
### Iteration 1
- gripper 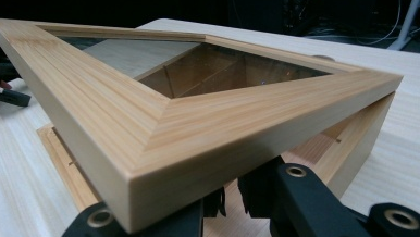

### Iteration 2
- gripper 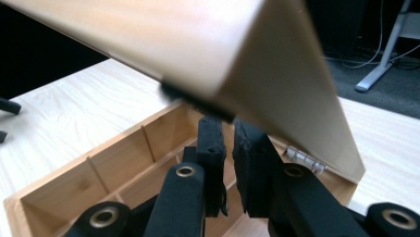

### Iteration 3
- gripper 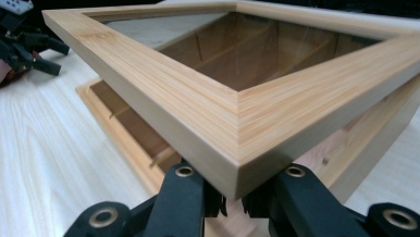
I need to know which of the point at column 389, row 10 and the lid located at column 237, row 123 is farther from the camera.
The point at column 389, row 10
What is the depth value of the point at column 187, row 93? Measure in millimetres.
About 85 millimetres
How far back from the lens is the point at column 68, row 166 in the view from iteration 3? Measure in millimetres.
About 263 millimetres
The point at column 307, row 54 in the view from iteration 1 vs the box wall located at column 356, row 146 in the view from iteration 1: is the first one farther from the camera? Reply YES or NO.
YES
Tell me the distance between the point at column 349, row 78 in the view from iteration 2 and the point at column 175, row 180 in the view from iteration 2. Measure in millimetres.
About 1971 millimetres
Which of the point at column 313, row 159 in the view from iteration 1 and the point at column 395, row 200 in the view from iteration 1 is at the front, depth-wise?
The point at column 395, row 200 in the view from iteration 1
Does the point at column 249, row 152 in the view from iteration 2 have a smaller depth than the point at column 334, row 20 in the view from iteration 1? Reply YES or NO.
YES
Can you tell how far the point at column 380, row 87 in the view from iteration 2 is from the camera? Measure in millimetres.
About 1581 millimetres
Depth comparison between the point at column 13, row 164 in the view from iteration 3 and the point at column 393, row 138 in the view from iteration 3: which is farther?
The point at column 13, row 164 in the view from iteration 3
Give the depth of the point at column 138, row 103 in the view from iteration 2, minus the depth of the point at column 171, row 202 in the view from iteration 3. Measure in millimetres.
415 millimetres
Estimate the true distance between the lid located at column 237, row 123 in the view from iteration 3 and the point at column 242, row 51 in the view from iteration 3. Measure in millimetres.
About 206 millimetres
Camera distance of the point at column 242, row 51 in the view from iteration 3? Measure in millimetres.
About 261 millimetres
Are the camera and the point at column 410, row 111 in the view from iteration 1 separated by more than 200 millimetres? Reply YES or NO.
YES
